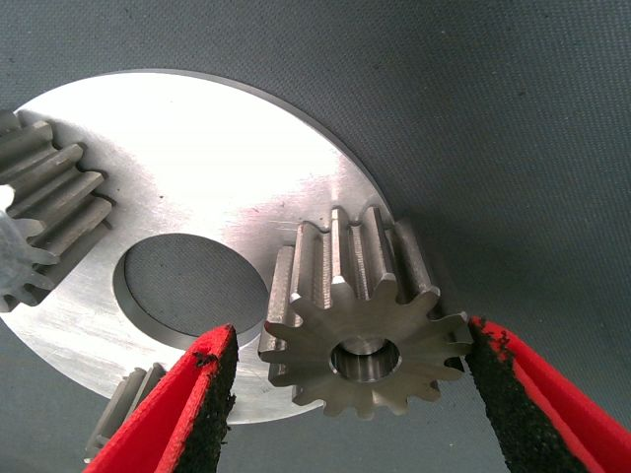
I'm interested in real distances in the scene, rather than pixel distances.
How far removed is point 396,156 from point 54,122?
89 millimetres

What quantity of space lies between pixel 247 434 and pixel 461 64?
174 mm

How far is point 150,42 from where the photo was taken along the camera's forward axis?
91 millimetres

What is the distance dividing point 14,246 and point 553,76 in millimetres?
133

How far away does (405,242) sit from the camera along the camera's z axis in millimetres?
90

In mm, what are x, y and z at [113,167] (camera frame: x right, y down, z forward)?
(-55, -17, 100)

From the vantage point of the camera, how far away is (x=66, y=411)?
171mm

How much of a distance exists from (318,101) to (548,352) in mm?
128

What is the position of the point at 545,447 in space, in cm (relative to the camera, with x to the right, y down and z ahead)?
(3.8, 3.7, 6.3)

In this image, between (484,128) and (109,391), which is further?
(109,391)

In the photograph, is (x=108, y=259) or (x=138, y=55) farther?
(x=108, y=259)

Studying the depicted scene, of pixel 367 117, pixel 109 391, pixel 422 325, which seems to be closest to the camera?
pixel 422 325

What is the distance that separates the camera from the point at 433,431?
172 mm

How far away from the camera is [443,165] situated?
10.6 cm

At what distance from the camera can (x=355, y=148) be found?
0.104m

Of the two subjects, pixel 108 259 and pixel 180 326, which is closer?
pixel 108 259

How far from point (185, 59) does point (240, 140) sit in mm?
23

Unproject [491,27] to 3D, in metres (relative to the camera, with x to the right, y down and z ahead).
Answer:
(0.040, -0.049, 0.089)

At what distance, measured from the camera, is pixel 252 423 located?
172 mm

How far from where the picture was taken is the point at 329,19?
0.292ft

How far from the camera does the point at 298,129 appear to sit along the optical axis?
0.095 metres

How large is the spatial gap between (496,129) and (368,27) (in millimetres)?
43

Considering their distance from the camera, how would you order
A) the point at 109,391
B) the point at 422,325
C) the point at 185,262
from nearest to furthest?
the point at 422,325 < the point at 185,262 < the point at 109,391
